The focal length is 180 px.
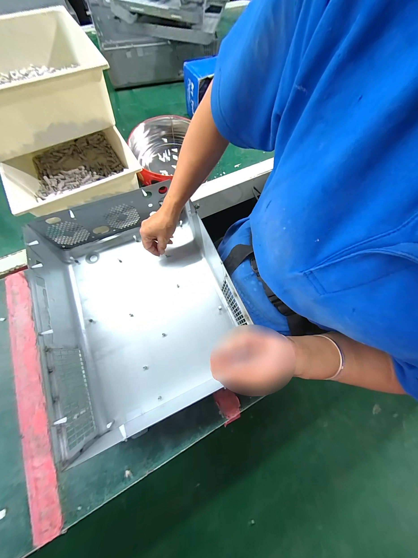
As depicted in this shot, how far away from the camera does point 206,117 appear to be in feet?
0.911

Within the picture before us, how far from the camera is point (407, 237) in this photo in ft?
0.405

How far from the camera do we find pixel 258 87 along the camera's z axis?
19.0cm

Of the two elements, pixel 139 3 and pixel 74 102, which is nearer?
pixel 74 102

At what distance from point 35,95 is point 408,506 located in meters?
2.006

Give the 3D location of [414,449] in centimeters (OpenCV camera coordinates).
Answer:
(107.5, 88.8, 93.9)

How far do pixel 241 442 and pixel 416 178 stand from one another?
1.171 m

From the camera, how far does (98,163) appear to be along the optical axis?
1.812 ft

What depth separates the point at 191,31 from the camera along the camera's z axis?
1.901ft

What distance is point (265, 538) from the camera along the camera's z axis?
79.7 centimetres

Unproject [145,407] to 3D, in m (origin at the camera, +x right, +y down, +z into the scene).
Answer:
(-0.122, 0.247, 0.345)

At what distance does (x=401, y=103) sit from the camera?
0.100 metres

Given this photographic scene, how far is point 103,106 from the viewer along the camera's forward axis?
41.6cm

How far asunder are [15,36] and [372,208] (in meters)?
0.788

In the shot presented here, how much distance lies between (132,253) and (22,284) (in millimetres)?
249

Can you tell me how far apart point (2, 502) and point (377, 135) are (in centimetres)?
65.1

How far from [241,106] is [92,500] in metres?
0.619

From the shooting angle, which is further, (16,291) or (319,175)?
(16,291)

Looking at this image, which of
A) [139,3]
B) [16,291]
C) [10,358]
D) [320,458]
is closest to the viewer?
[10,358]

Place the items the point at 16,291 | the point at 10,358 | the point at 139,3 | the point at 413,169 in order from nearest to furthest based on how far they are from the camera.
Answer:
the point at 413,169
the point at 10,358
the point at 16,291
the point at 139,3

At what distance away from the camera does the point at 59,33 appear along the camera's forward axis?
0.431 metres

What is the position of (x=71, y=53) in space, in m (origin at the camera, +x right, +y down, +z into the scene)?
(-0.357, -0.583, 0.466)

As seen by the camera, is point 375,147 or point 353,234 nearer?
point 375,147
